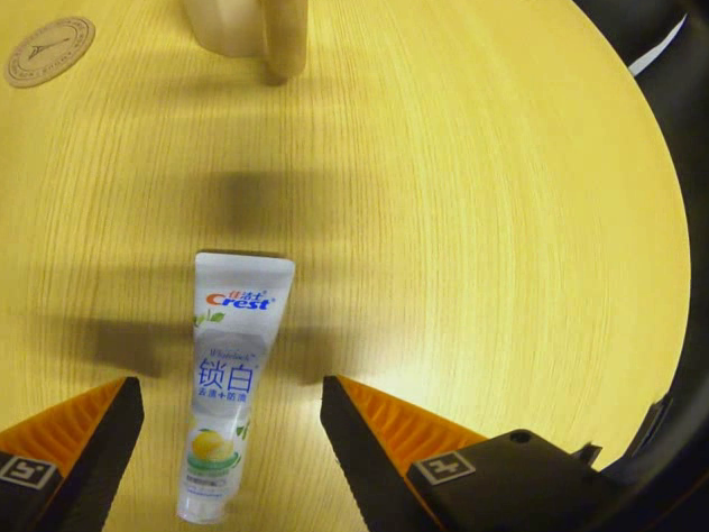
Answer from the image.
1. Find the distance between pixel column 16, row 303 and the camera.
14.5 cm.
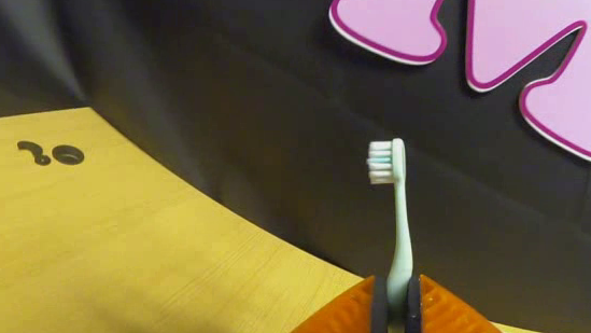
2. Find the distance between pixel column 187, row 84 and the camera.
44.7 cm.
